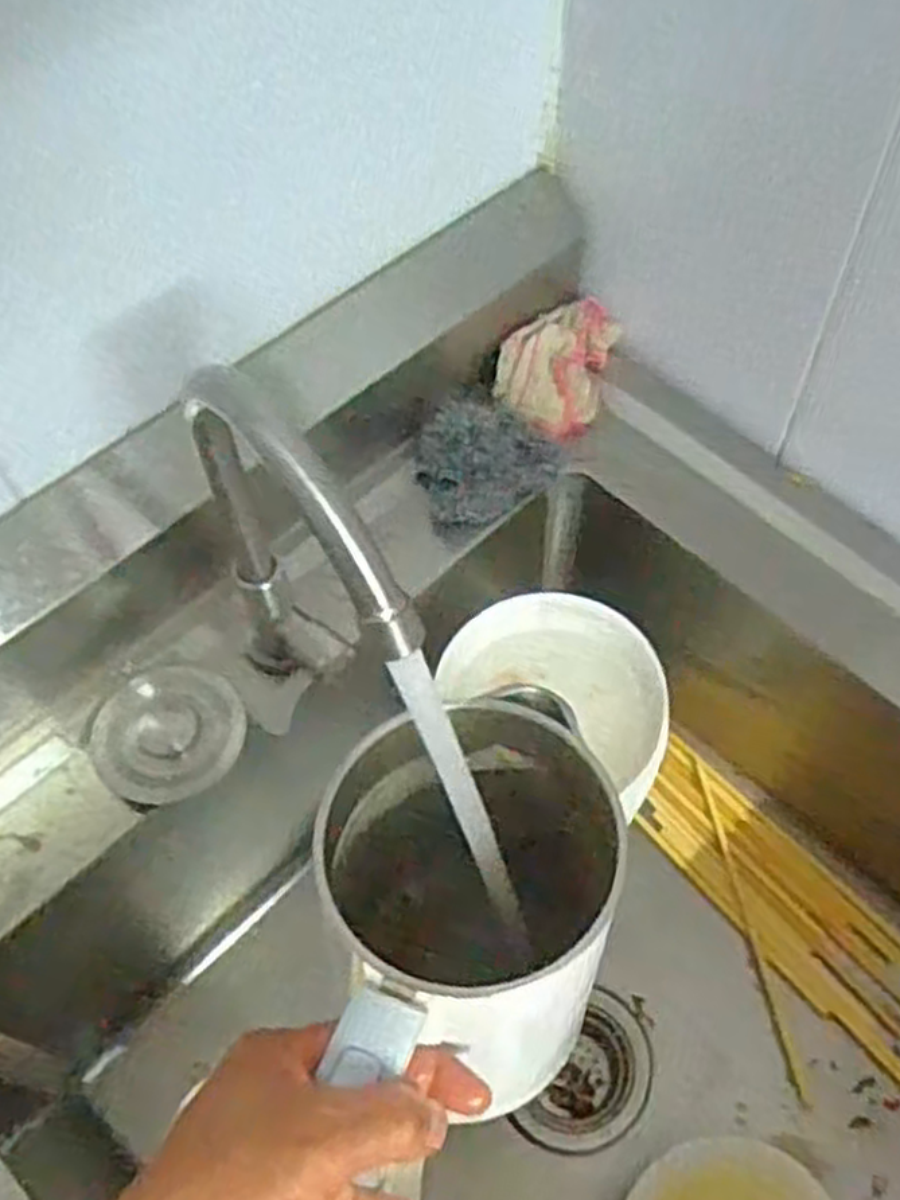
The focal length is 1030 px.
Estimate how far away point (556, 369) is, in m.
0.70
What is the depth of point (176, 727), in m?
0.58
